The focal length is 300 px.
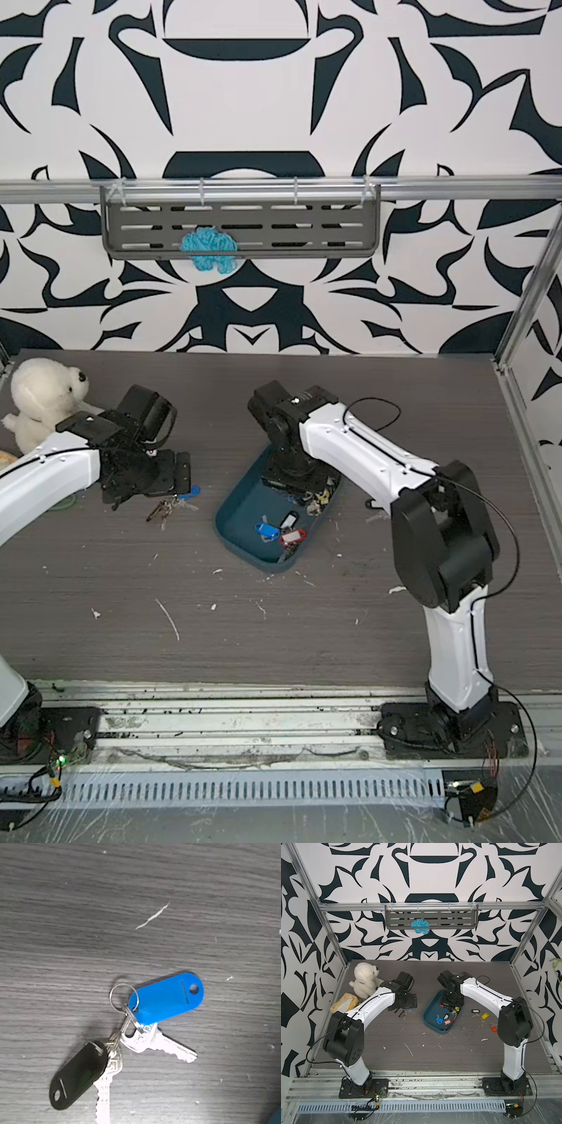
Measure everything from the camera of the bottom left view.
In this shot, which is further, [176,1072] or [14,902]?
[176,1072]

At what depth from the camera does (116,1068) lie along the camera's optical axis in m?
0.185

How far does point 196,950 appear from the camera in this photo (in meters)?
0.191

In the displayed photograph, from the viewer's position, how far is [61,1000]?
17.8cm

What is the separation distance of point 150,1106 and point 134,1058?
0.109 ft

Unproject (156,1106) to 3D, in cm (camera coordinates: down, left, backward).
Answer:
(7.7, -1.0, -19.1)

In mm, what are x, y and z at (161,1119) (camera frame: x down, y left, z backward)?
(85, -14, -192)

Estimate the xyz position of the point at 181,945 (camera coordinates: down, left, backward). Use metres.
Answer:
(-0.021, -0.025, -0.189)

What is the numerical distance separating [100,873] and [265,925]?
0.353 ft

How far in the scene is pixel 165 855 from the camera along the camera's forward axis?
0.185m

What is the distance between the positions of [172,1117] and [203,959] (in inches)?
3.91

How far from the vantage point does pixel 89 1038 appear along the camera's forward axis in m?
0.182

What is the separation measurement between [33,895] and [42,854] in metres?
0.022

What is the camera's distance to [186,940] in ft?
0.623

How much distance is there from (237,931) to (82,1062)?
0.122 m

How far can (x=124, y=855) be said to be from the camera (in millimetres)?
181

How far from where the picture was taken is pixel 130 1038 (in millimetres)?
185

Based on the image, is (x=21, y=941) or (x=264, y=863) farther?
(x=264, y=863)

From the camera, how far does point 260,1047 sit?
20.1 centimetres

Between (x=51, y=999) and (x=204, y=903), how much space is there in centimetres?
10.8
